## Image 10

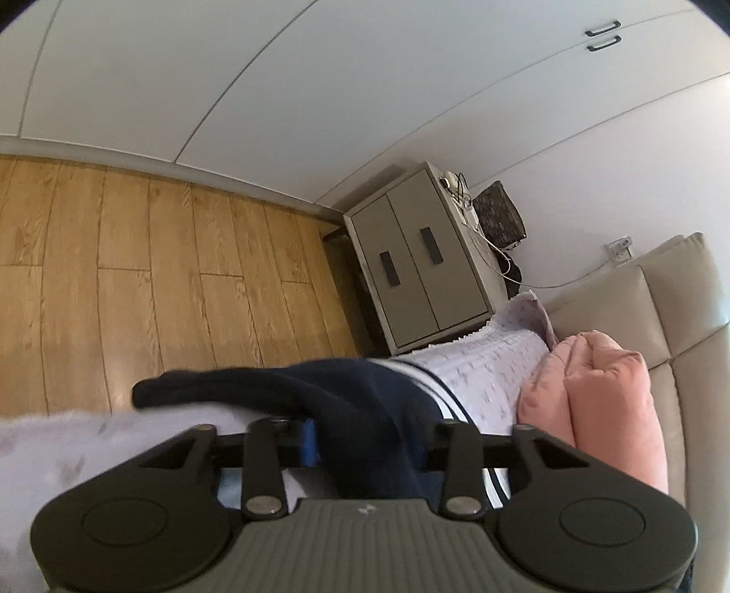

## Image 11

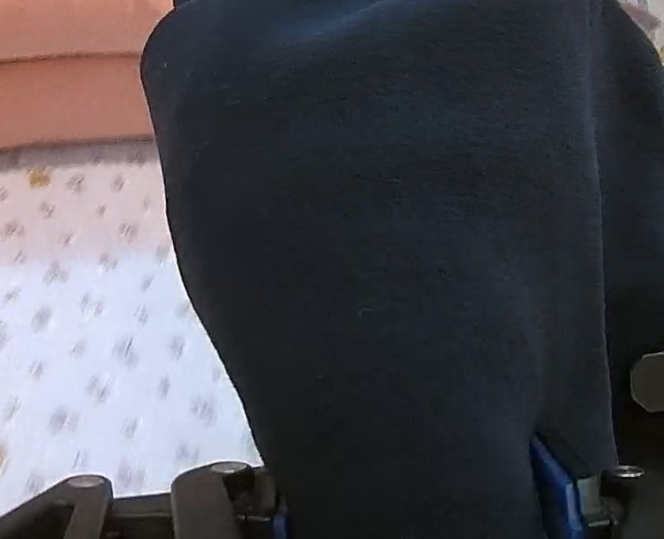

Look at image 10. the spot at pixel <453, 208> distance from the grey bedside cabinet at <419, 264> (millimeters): 188
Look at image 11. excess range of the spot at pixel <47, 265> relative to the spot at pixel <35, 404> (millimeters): 72
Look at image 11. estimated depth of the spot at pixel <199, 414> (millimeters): 390
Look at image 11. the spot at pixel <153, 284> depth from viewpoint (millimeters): 449
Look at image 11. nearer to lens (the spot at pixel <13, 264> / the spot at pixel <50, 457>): spot at pixel <50, 457>
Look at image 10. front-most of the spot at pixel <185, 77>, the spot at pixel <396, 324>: spot at pixel <185, 77>
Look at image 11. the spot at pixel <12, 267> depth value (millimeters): 422
